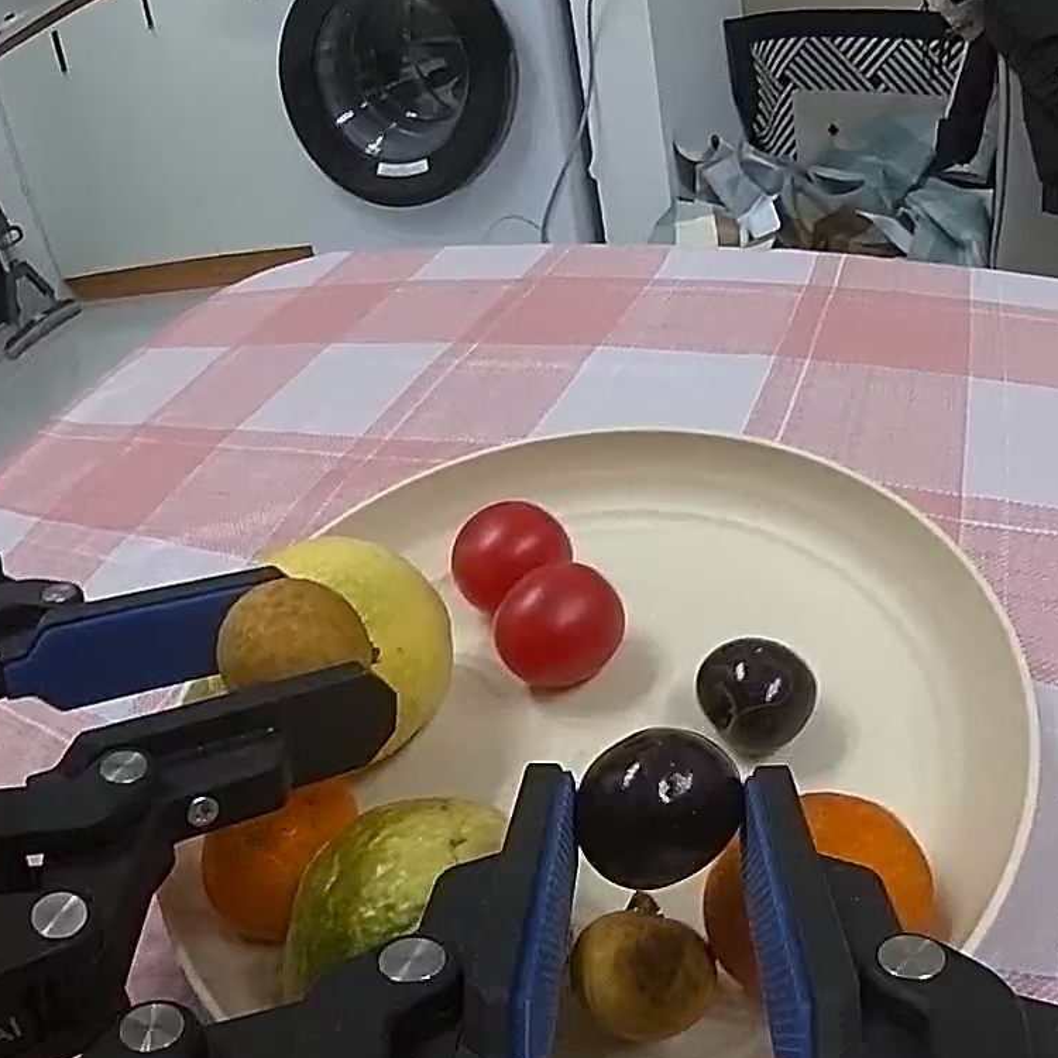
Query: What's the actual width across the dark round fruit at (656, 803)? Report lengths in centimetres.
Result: 2.5 centimetres, roughly.
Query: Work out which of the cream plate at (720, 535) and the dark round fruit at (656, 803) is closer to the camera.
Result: The dark round fruit is closer.
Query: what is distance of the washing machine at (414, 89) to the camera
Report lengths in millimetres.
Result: The camera is 1496 millimetres from the washing machine at (414, 89).
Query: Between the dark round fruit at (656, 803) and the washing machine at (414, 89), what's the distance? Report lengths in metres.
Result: Just about 1.787 metres.
